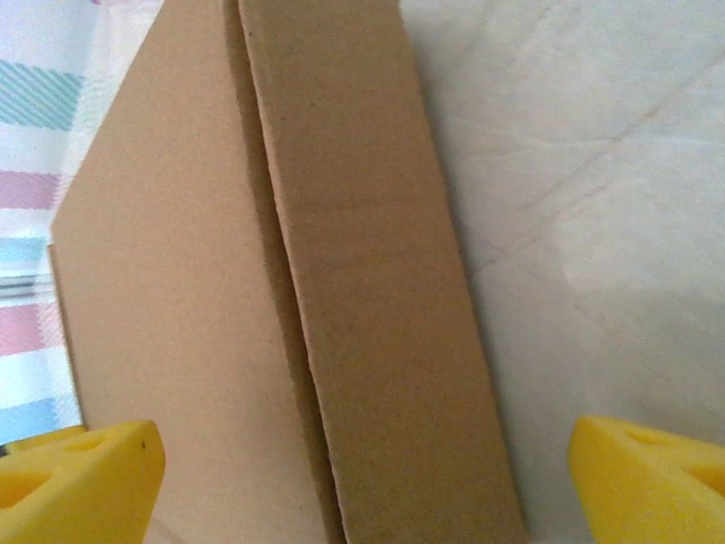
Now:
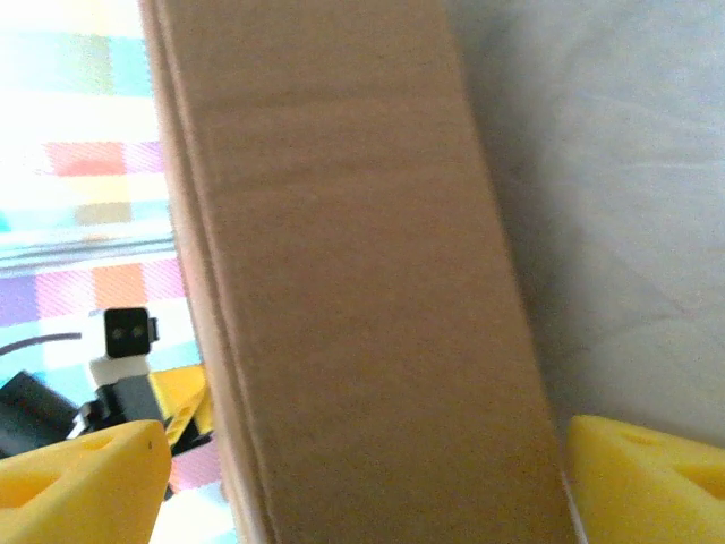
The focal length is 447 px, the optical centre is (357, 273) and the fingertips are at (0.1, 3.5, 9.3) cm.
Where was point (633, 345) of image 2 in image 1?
[479, 284]
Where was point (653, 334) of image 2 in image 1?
[489, 273]
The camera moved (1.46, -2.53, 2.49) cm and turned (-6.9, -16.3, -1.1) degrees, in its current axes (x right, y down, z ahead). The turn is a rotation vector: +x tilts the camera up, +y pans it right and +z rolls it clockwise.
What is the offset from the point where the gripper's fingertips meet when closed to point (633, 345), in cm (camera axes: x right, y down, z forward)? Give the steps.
Same point in image 1: (479, 284)
Lens distortion: small
Corrected for the turn = (479, 284) rotated by (6.9, 16.3, 1.1) degrees = (633, 232)
Disparity in y = 232 − 345 = -113 px
Pixels from centre = 232 − 273 = -41 px
Depth = (focal length × move down − pixels from centre × move ahead) ÷ disparity = (447 × (-2.53) − (-41) × 2.49) ÷ (-113) = (-1130.91 − (-102.09)) ÷ (-113) = -1028.82 ÷ (-113) = 9.1 cm
Right of the camera = (x − centre x) × depth ÷ focal length = (633 − 357) × 9.1 ÷ 447 = 5.6 cm
Down from the camera = (y − centre y) × depth ÷ focal length = (345 − 273) × 9.1 ÷ 447 = 1.5 cm
Offset = (right, down, depth) − fingertips = (5.6, 1.5, 9.1) − (0.1, 3.5, 9.3) = (5.5, -2.0, -0.2) cm
Would closing now pinch that exact spot? no
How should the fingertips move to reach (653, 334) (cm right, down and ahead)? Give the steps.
Same point in image 1: (489, 273)
Lens distortion: small
Corrected for the turn = (489, 273) rotated by (6.9, 16.3, 1.1) degrees = (647, 219)
Disparity in y = 219 − 334 = -115 px
Pixels from centre = 219 − 273 = -54 px
Depth = (focal length × move down − pixels from centre × move ahead) ÷ disparity = (447 × (-2.53) − (-54) × 2.49) ÷ (-115) = (-1130.91 − (-134.46)) ÷ (-115) = -996.45 ÷ (-115) = 8.7 cm
Right of the camera = (x − centre x) × depth ÷ focal length = (653 − 357) × 8.7 ÷ 447 = 5.8 cm
Down from the camera = (y − centre y) × depth ÷ focal length = (334 − 273) × 8.7 ÷ 447 = 1.2 cm
Offset = (right, down, depth) − fingertips = (5.8, 1.2, 8.7) − (0.1, 3.5, 9.3) = (5.7, -2.3, -0.6) cm
Would closing now pinch that exact spot? no
